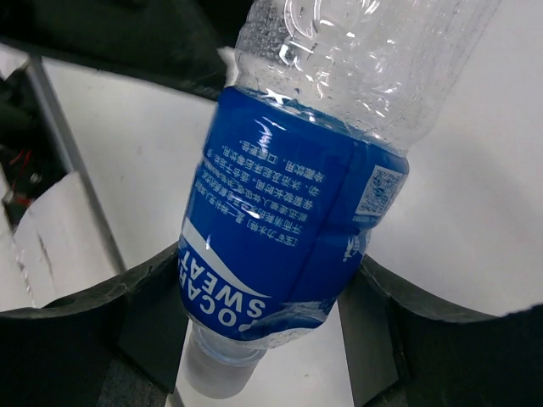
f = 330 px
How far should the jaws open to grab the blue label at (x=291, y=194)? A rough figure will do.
6 centimeters, roughly.
